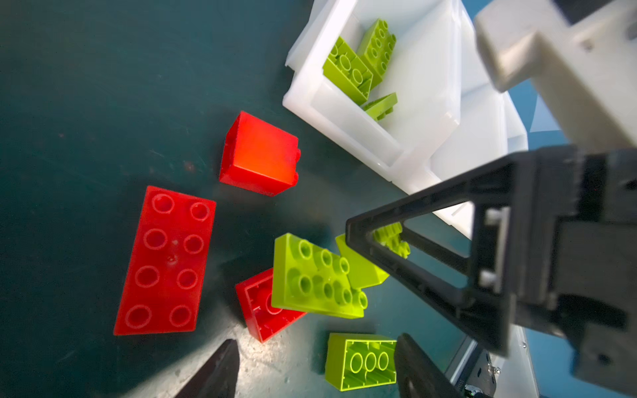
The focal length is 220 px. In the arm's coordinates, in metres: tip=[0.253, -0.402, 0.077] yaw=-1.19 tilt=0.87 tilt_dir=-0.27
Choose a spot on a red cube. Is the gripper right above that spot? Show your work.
Red cube: pixel (262, 152)
Spot straight below the gripper: (265, 322)
Offset right in the picture ≈ -0.012 m
Offset up in the picture ≈ 0.090 m
Picture right, in the arm's axes = (cos(yaw), sin(yaw)) = (cos(-1.19), sin(-1.19)) = (0.372, -0.928)
Picture up, in the arm's axes = (-sin(yaw), cos(yaw)) = (0.928, 0.372)
Move = offset right · picture right + offset up · picture up = -0.012 · (0.372, -0.928) + 0.090 · (0.928, 0.372) = (0.079, 0.045) m
Target = tip + move = (0.253, -0.402) + (0.079, 0.045) = (0.332, -0.357) m
Length of the move = √(0.079² + 0.045²) = 0.091 m
Lined up (within 0.02 m)? 0.091 ≥ 0.02, so no
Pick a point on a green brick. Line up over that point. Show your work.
Green brick: pixel (310, 284)
Spot straight below the gripper: (265, 322)
Offset right in the picture ≈ 0.007 m
Offset up in the picture ≈ 0.022 m
Picture right, in the arm's axes = (cos(yaw), sin(yaw)) = (cos(-1.19), sin(-1.19)) = (0.372, -0.928)
Picture up, in the arm's axes = (-sin(yaw), cos(yaw)) = (0.928, 0.372)
Move = offset right · picture right + offset up · picture up = 0.007 · (0.372, -0.928) + 0.022 · (0.928, 0.372) = (0.023, 0.002) m
Target = tip + move = (0.253, -0.402) + (0.023, 0.002) = (0.276, -0.400) m
Length of the move = √(0.023² + 0.002²) = 0.023 m
Already lined up (within 0.02 m)? 0.023 ≥ 0.02, so no
